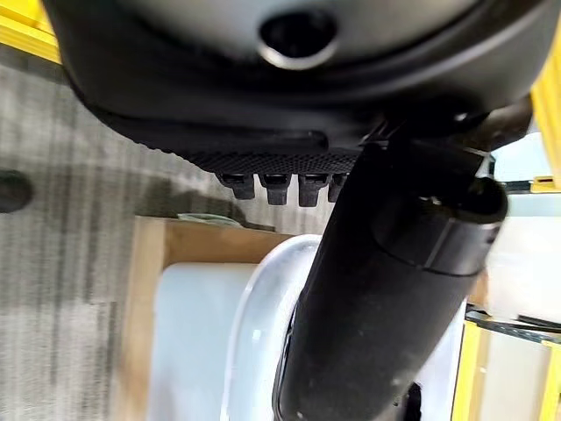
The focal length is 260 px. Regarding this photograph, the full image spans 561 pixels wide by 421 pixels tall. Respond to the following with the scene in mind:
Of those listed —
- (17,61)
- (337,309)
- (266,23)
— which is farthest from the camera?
(17,61)

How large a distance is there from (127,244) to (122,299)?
0.113 m

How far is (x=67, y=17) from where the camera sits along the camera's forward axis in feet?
0.156

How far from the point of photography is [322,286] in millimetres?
72

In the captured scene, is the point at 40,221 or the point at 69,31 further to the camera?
the point at 40,221

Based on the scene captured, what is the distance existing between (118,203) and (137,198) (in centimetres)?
3.4

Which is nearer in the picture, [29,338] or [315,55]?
[315,55]

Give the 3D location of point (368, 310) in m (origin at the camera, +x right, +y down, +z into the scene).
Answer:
(0.019, 0.022, 0.066)

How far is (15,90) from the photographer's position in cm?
44.0

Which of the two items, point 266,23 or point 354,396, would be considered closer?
point 266,23

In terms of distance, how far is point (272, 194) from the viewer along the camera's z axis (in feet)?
0.540

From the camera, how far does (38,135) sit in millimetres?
464

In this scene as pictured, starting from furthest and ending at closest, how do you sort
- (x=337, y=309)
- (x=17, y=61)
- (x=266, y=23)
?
1. (x=17, y=61)
2. (x=337, y=309)
3. (x=266, y=23)

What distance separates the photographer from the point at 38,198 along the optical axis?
18.39 inches

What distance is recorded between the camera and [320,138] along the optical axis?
0.063 metres

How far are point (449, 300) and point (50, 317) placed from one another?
652 millimetres

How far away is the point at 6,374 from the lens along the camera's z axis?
0.441 m

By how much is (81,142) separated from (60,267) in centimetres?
23.4

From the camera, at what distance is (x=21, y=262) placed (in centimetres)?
45.5

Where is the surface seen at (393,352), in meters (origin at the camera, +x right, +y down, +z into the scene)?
(0.026, 0.034, 0.069)

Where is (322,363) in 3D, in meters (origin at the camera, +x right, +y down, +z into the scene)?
(0.008, 0.041, 0.077)

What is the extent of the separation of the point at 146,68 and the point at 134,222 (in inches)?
23.05

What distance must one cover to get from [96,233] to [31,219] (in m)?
0.097
